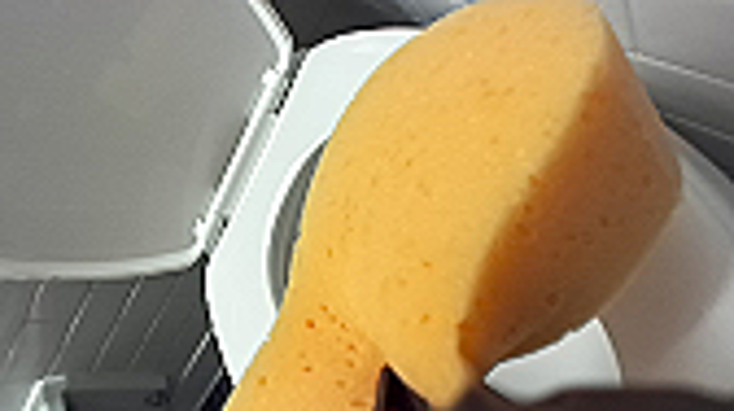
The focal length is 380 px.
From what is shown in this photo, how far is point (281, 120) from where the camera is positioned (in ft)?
1.371

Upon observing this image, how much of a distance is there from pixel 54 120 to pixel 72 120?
0.042 ft

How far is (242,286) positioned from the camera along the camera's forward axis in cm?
40.8

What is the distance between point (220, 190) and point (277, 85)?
0.134m

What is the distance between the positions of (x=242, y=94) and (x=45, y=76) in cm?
16.9

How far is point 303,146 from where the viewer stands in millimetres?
398

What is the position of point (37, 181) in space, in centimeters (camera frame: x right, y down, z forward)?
(-29.6, -2.5, 35.1)

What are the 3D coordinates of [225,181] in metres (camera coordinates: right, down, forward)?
(-0.149, -0.031, 0.432)

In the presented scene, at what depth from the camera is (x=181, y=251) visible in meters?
0.443

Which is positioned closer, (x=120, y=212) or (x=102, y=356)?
(x=120, y=212)

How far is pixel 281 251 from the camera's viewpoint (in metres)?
0.416

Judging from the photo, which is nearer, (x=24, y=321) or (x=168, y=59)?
(x=168, y=59)

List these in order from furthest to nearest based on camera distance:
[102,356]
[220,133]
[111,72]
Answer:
[102,356], [220,133], [111,72]

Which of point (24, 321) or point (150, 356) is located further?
point (150, 356)

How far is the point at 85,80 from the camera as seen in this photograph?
0.340 m

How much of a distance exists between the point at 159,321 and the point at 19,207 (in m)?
0.609

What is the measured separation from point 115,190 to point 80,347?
1.969 ft

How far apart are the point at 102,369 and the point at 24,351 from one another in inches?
6.91

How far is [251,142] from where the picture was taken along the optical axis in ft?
1.386

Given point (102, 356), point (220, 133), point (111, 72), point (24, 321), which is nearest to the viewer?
point (111, 72)

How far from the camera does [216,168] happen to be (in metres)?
0.433

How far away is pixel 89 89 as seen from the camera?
345 millimetres

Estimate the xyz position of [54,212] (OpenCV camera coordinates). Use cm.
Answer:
(-29.2, 0.3, 36.7)
